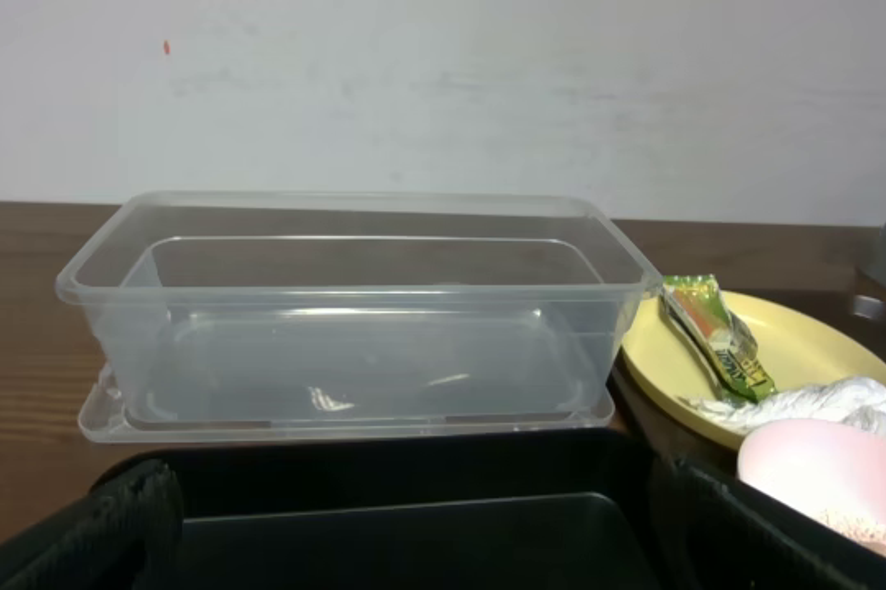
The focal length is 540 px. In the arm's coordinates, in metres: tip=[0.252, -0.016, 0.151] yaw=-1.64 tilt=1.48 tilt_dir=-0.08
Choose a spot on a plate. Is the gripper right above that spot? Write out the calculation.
Plate: at (776, 351)
Where the gripper would land: below the image
Gap right in the image ≈ 0.294 m
Gap up in the image ≈ 0.260 m
Image right, in the arm's axes = (cos(yaw), sin(yaw)) = (cos(-1.64), sin(-1.64)) = (-0.069, -0.998)
Image up, in the arm's axes = (-sin(yaw), cos(yaw)) = (0.998, -0.069)
Move = gap right × image right + gap up × image up = 0.294 × (-0.069, -0.998) + 0.260 × (0.998, -0.069) = (0.239, -0.311) m
Goal = tip + move = (0.252, -0.016) + (0.239, -0.311) = (0.491, -0.327) m
Distance to move = √(0.239² + (-0.311)²) = 0.392 m
Lined up (within 0.02 m)? 0.392 ≥ 0.02, so no
